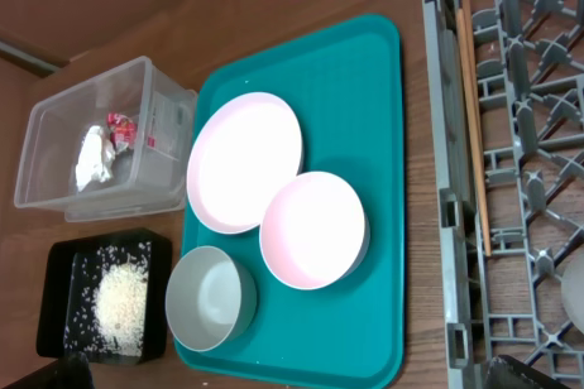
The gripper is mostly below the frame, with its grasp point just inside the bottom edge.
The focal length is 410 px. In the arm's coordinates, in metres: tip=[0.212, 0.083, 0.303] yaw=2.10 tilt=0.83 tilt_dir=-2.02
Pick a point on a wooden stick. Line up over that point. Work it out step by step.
Wooden stick: pixel (472, 80)
Where the gripper would land: (456, 341)
Error right in the image ≈ 0.019 m
Error up in the image ≈ 0.231 m
Image right, in the arm's axes = (cos(yaw), sin(yaw)) = (cos(2.10), sin(2.10)) = (-0.505, 0.863)
Image up, in the arm's axes = (-sin(yaw), cos(yaw)) = (-0.863, -0.505)
Move = error right × image right + error up × image up = 0.019 × (-0.505, 0.863) + 0.231 × (-0.863, -0.505) = (-0.209, -0.100) m
Target = tip + move = (0.212, 0.083) + (-0.209, -0.100) = (0.003, -0.017) m
Distance to move = √((-0.209)² + (-0.100)²) = 0.232 m
Lined up already (within 0.02 m)? 0.232 ≥ 0.02, so no
